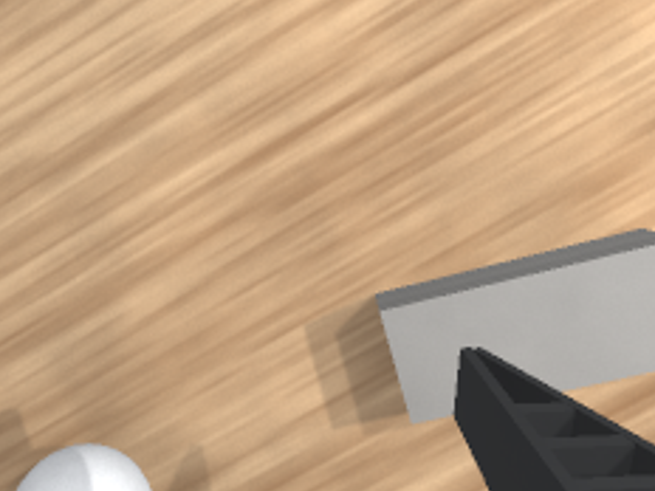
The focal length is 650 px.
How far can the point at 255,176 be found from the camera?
7.99 inches

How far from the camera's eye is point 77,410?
0.214 meters

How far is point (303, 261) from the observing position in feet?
0.677

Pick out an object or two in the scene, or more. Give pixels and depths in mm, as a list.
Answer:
- block (551,317): 183 mm

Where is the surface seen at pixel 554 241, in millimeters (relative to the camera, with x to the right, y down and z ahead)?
(66, -2, 204)

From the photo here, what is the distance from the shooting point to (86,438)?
21.5 centimetres

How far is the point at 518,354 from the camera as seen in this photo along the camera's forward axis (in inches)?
7.28

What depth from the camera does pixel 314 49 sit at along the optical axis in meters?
0.197

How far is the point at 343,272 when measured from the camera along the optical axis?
0.206 metres

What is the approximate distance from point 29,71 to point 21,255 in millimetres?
61

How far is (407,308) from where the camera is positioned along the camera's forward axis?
184 millimetres

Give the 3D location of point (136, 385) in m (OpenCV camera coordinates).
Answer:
(-0.062, 0.044, 0.212)
